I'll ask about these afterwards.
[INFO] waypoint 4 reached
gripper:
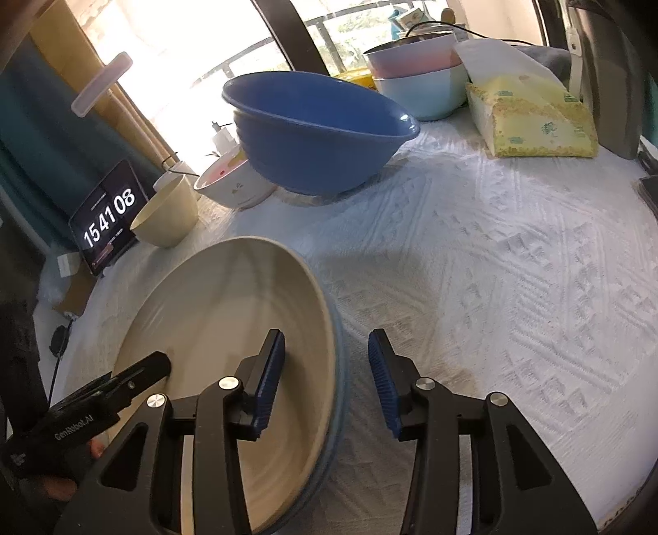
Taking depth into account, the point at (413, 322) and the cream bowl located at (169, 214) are 0.32 metres apart.
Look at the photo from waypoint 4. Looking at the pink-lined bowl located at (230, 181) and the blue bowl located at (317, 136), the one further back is the pink-lined bowl.
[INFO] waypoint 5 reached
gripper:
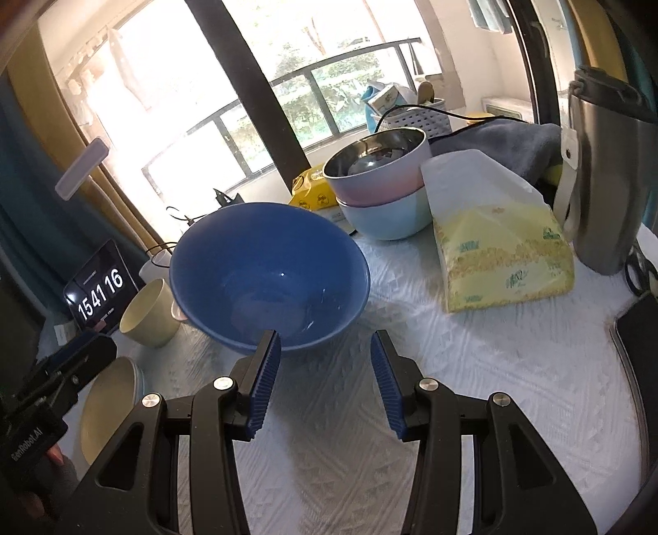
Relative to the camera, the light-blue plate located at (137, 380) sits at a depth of 0.24 metres.
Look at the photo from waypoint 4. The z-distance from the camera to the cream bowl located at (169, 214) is 0.29 metres.
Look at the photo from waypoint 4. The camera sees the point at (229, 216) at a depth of 0.30 metres.
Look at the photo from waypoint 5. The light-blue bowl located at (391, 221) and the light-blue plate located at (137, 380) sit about 0.36 metres from each other.
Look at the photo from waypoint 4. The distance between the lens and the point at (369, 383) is 0.11 metres.
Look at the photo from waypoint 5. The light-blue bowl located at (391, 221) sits 0.24 metres from the camera.
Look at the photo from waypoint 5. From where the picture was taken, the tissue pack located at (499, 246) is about 0.15 metres away.
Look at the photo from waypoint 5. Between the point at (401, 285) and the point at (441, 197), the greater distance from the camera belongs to the point at (401, 285).
